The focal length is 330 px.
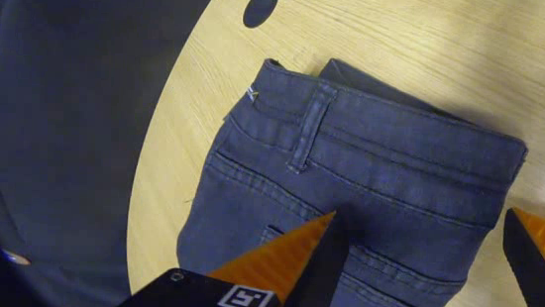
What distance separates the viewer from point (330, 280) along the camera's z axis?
0.128 meters

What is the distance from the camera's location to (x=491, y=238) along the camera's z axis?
0.444 feet

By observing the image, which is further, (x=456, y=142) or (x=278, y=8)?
(x=278, y=8)

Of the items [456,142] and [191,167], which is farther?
[191,167]

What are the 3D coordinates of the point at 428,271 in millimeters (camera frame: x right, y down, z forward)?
(68, 71, 137)

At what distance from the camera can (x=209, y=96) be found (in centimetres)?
36.9

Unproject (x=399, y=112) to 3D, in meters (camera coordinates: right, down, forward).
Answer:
(0.065, -0.023, 0.152)

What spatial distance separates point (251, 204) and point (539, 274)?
169mm

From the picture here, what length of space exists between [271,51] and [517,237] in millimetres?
267

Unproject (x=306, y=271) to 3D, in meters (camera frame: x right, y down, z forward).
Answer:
(0.008, 0.049, 0.110)

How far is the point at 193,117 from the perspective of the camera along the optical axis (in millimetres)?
392

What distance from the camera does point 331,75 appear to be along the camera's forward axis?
225 millimetres

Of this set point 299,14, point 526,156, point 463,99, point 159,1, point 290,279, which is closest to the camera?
point 290,279

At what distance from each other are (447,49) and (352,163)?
10.2 cm

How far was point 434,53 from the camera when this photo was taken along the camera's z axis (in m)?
0.170

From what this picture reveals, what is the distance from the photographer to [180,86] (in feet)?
1.440

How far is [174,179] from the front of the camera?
1.369 ft

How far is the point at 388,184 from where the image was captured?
0.505 ft

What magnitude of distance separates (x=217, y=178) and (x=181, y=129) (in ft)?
0.668

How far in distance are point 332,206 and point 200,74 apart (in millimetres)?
295

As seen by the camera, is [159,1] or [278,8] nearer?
[278,8]

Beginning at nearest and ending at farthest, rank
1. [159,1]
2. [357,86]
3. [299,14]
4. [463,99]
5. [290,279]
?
[290,279] < [463,99] < [357,86] < [299,14] < [159,1]

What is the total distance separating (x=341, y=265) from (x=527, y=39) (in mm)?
176
